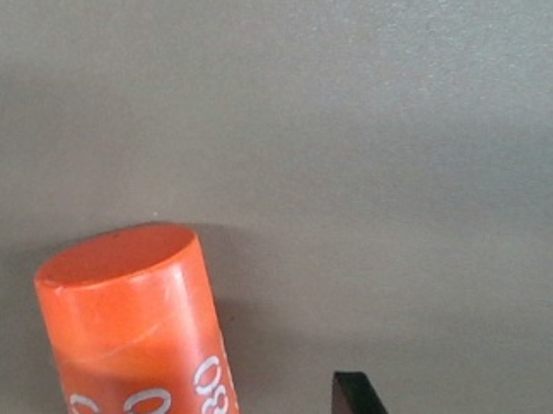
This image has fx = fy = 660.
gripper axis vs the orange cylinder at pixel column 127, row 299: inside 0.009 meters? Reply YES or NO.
NO

